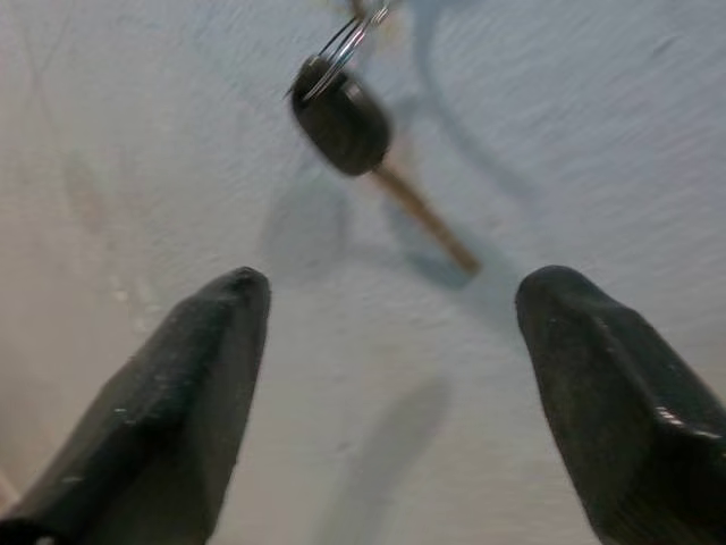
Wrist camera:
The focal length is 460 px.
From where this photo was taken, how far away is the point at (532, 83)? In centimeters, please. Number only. 13.0
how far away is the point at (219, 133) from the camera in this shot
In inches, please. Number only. 8.4
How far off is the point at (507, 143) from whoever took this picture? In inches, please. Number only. 5.5
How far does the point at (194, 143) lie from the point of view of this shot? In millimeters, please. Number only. 228
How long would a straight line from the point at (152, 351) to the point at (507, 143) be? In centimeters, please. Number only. 11.6
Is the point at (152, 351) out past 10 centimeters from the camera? no
